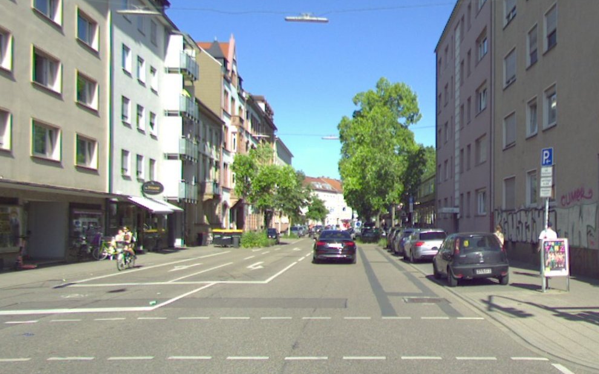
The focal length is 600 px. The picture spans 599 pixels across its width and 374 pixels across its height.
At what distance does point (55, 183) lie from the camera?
2692 centimetres

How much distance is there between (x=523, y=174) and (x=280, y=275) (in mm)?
10762

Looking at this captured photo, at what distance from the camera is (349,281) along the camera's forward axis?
17575mm

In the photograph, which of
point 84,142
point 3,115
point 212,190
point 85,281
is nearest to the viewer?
point 85,281

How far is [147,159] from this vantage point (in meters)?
38.4

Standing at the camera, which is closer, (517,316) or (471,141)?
(517,316)

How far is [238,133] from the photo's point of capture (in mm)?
62825

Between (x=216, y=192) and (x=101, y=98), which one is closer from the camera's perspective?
(x=101, y=98)

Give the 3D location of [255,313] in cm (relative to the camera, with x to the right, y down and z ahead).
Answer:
(-76, 223, 1108)

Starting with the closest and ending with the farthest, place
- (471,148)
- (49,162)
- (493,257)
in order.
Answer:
(493,257), (49,162), (471,148)

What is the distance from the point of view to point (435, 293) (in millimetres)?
14557

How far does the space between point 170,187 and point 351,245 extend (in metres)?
19.7

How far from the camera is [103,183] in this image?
1248 inches

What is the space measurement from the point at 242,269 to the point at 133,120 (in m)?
16.4

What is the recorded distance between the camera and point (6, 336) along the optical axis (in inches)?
372

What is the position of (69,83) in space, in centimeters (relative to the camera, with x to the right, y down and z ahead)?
(-972, -433, 2826)

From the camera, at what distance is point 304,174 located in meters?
74.8

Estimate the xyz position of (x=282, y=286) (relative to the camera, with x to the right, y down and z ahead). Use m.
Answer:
(-0.41, 2.59, 16.45)

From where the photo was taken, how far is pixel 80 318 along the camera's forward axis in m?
11.1

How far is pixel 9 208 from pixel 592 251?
19.7 metres

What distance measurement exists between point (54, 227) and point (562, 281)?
828 inches

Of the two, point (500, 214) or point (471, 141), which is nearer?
point (500, 214)

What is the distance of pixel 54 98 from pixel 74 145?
244cm
